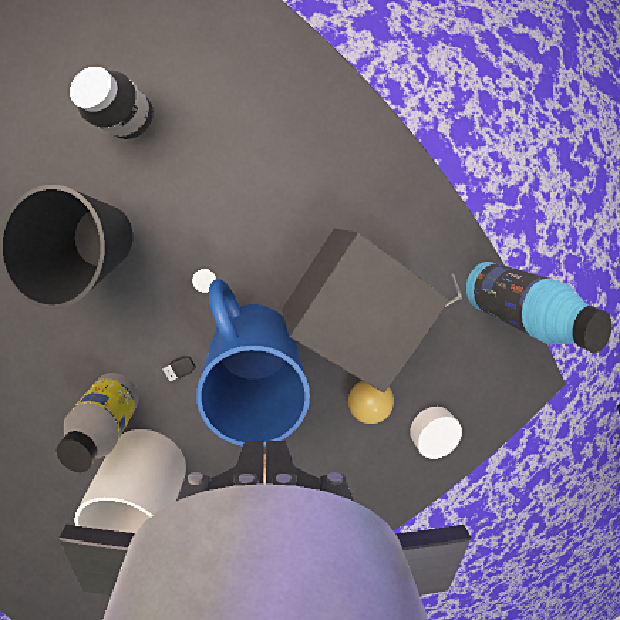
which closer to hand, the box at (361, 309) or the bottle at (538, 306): box
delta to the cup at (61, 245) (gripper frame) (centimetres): left by 17.2, then up by 6.7, then forward by 19.2
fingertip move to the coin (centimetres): left by 5.3, then up by 2.8, then forward by 21.9
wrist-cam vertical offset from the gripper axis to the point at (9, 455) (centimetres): down by 16.9
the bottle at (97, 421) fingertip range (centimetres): 20.3
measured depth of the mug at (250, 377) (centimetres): 36.6
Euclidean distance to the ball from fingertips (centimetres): 22.0
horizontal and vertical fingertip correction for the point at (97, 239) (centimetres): left by 14.8, then up by 6.8
